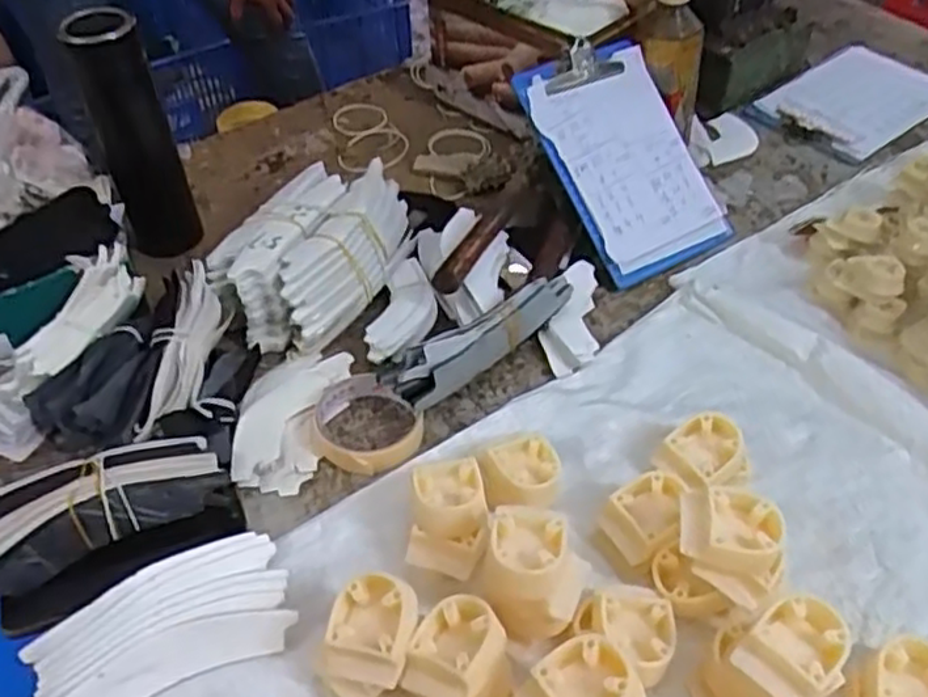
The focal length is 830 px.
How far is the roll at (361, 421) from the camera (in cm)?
65.3
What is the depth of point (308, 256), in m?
0.723
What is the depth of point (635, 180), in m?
0.791
